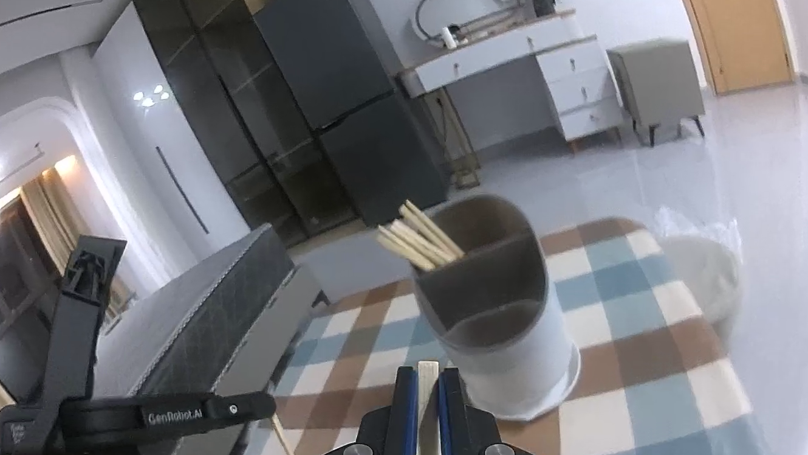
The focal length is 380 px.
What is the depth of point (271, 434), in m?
0.45
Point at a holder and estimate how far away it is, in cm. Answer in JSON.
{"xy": [510, 365], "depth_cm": 27.5}
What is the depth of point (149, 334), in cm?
90.7
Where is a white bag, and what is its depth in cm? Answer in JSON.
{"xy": [711, 272], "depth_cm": 53.1}
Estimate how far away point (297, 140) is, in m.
1.90
